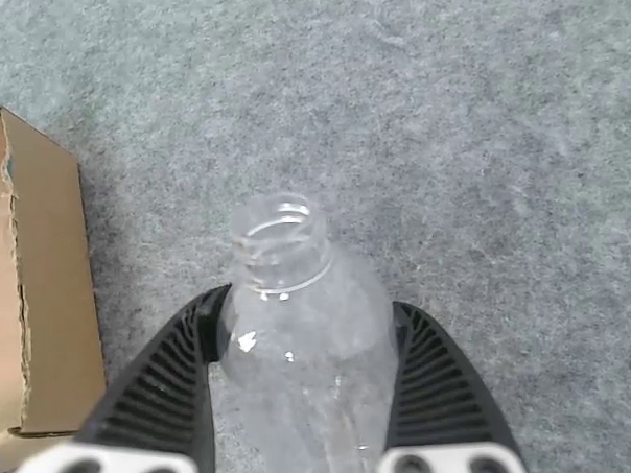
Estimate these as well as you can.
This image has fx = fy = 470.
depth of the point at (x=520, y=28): 234 millimeters
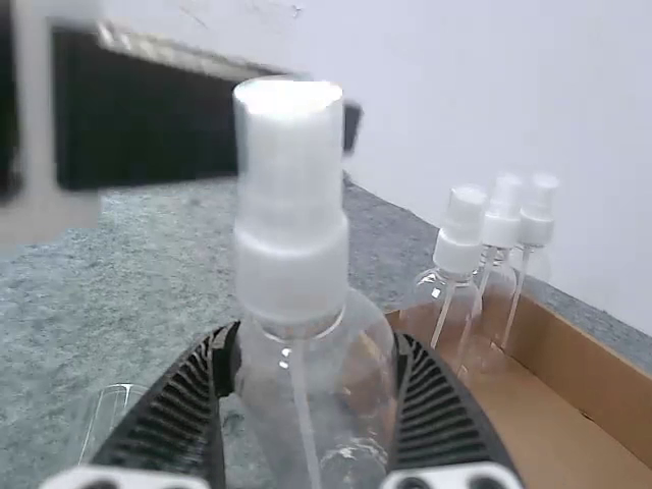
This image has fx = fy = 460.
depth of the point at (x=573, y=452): 290 millimeters
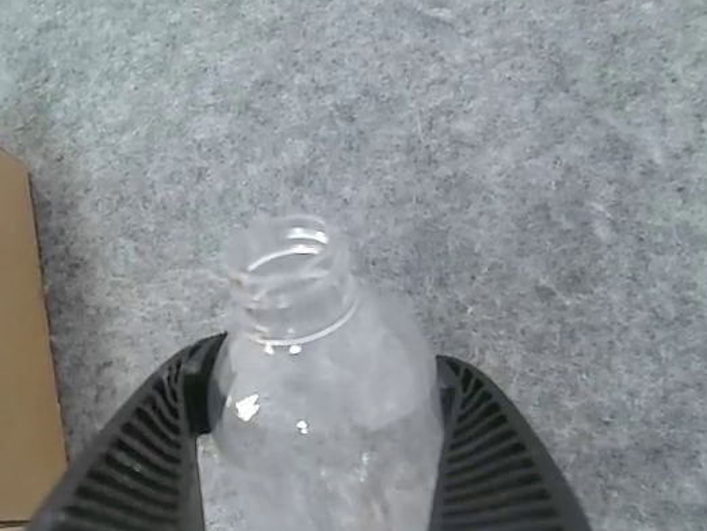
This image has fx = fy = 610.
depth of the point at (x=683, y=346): 189 millimeters
